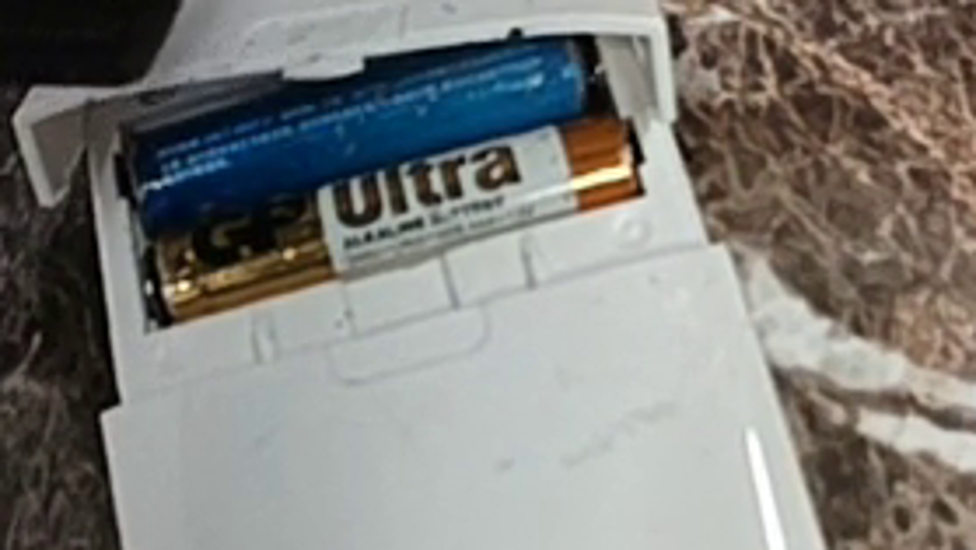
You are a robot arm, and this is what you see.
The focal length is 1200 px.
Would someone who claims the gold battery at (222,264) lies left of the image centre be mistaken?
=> No.
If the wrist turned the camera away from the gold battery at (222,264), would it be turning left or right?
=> Right.
